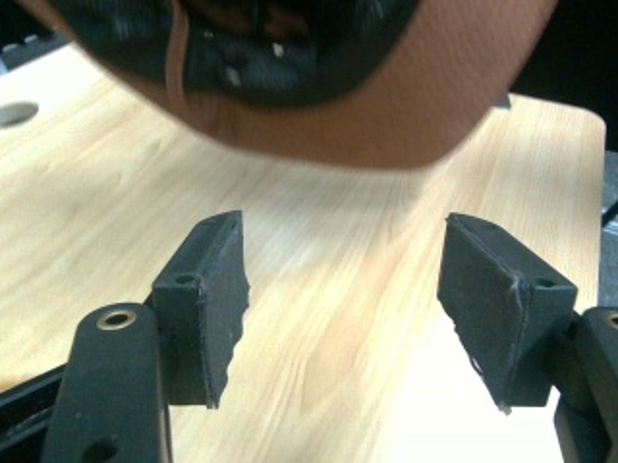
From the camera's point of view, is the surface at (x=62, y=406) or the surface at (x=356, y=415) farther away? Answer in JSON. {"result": "surface at (x=356, y=415)"}
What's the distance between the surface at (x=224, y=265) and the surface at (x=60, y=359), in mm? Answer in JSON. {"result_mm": 197}
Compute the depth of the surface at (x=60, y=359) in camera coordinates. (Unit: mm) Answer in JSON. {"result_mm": 228}
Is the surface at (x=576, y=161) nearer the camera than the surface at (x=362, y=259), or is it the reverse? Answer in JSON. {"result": "surface at (x=362, y=259)"}
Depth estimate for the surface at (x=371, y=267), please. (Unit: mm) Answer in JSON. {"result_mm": 270}
